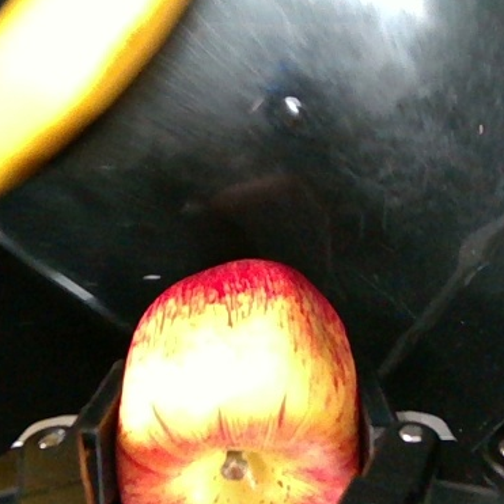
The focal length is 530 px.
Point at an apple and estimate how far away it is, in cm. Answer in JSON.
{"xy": [239, 410], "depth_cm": 12.2}
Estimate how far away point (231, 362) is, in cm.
12.6
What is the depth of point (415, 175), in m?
0.20
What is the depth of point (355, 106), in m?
0.19
